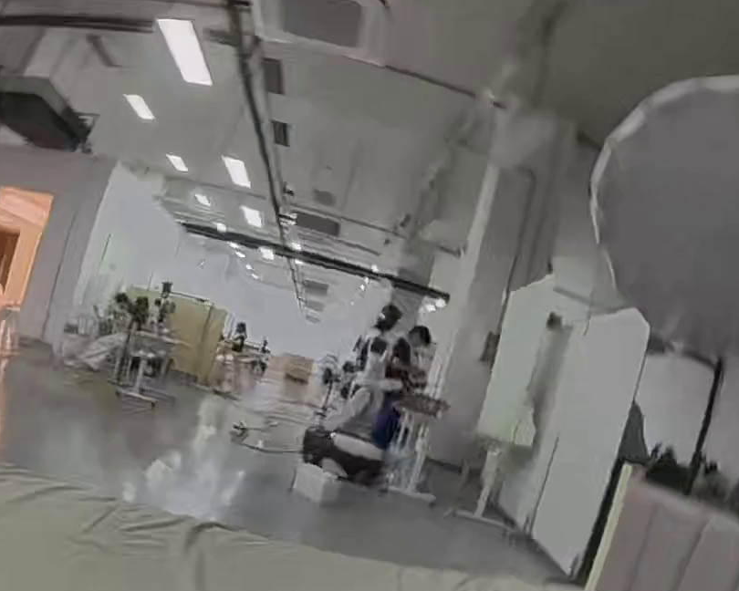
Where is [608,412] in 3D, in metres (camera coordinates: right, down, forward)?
(1.494, 0.672, 2.968)

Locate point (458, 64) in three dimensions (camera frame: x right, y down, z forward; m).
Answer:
(1.140, -3.067, 6.446)

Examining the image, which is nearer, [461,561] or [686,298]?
[686,298]

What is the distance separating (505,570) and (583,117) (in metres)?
5.971

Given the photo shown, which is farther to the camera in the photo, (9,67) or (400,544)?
(9,67)

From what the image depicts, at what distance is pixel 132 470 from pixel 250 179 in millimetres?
5999

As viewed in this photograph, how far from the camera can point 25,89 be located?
5418 millimetres

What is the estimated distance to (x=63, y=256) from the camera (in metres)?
6.453

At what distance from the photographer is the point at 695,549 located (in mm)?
928

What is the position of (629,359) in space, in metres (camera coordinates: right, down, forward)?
(1.581, 0.330, 2.914)

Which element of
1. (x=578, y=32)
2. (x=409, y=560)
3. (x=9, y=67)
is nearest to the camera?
(x=409, y=560)

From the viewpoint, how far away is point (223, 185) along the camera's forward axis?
26.366 feet

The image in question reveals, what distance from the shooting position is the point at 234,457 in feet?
12.997

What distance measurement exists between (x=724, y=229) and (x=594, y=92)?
5660 millimetres

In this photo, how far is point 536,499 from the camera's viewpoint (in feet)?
11.714

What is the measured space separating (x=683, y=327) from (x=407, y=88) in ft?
21.561

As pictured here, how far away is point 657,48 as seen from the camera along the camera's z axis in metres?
4.843

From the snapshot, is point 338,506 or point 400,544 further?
point 338,506

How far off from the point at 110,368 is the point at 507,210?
17.959 feet

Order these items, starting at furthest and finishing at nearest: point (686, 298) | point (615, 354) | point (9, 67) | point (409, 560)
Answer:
point (9, 67), point (615, 354), point (409, 560), point (686, 298)

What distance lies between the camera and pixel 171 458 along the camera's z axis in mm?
3413

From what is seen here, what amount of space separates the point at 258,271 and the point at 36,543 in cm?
729.5

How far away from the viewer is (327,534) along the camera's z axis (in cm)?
263.4
